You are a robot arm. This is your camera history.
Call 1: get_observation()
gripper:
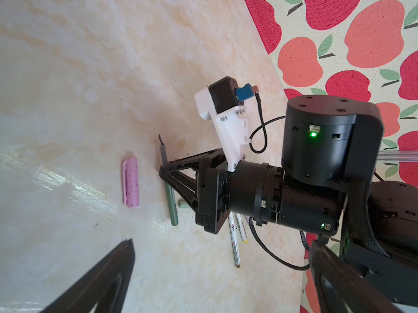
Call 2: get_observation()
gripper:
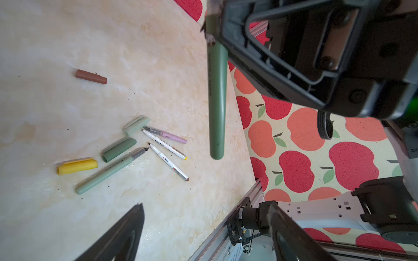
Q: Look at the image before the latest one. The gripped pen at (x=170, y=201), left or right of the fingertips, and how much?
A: Maybe 2.8 in to the left.
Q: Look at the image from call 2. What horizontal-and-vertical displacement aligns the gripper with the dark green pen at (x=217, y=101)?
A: Translate 0.3 in to the right and 2.4 in up.
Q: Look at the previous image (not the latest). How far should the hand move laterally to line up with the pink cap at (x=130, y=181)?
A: Just about 4.2 in to the left.
